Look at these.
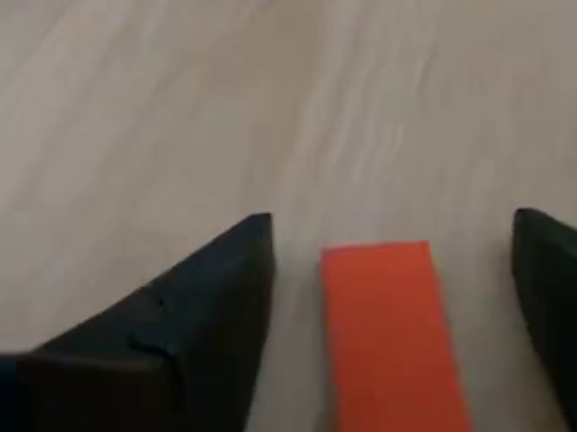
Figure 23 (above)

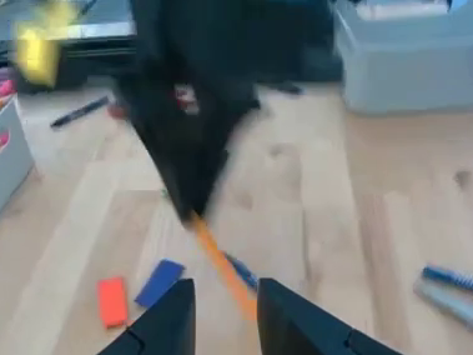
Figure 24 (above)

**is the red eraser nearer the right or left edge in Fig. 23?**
right

